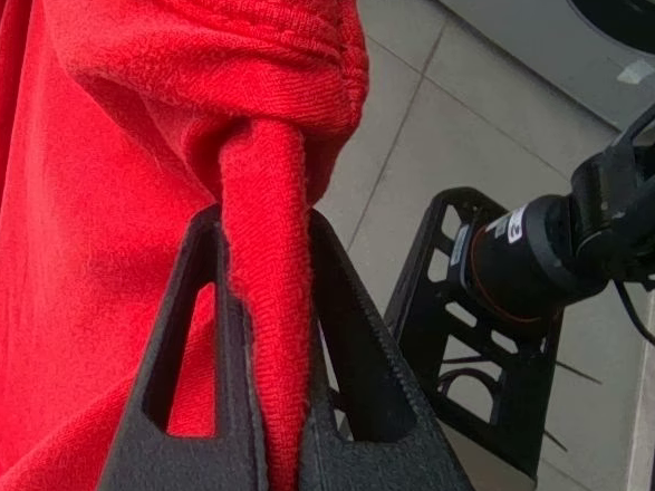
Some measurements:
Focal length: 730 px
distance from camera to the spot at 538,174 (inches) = 61.1
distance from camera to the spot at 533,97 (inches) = 65.0
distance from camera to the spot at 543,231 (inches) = 22.8
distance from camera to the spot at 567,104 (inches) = 66.9
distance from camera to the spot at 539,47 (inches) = 61.9
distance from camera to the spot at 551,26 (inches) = 59.8
